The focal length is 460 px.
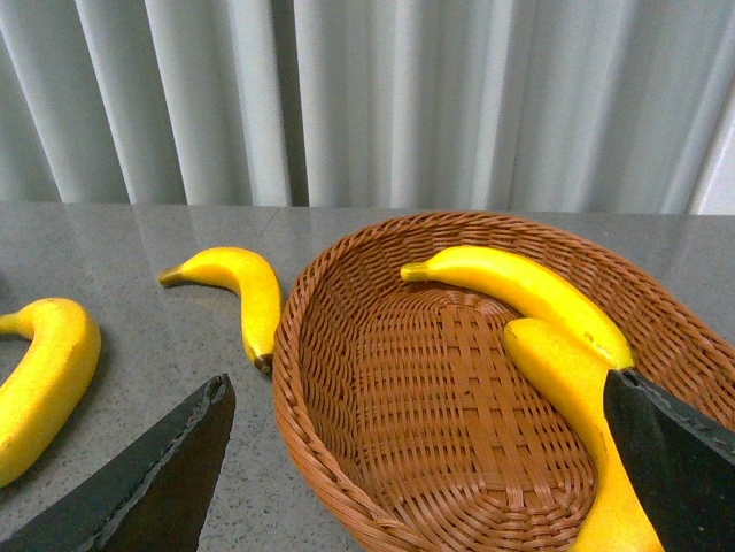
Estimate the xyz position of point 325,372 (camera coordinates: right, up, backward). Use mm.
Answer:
(-27, -58, -293)

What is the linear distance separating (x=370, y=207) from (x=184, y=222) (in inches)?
10.04

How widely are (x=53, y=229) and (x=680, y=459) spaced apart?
686 millimetres

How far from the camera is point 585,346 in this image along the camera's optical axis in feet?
0.974

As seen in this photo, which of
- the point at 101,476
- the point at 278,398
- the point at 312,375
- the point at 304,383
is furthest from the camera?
the point at 312,375

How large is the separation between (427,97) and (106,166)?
1.536 ft

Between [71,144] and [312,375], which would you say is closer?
[312,375]

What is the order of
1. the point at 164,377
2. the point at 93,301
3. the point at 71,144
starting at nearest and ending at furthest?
the point at 164,377 → the point at 93,301 → the point at 71,144

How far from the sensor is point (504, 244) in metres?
0.414

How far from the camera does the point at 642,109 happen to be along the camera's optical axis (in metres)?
0.570

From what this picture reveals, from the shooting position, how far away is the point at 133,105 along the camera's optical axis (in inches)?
23.67

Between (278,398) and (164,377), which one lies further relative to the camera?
(164,377)

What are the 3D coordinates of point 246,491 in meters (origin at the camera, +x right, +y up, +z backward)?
(-0.069, -0.118, -0.256)

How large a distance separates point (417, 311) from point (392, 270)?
4.7 cm

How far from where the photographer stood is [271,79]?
561 millimetres

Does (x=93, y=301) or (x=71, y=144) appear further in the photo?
(x=71, y=144)

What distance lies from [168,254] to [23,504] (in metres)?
0.308

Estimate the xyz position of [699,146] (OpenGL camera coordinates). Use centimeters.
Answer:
(41.8, 17.0, -57.0)

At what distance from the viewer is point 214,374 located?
0.339 meters

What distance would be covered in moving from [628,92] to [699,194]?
0.547 ft

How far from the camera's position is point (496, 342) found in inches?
13.76

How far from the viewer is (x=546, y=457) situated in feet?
0.851

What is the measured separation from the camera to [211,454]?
0.087m
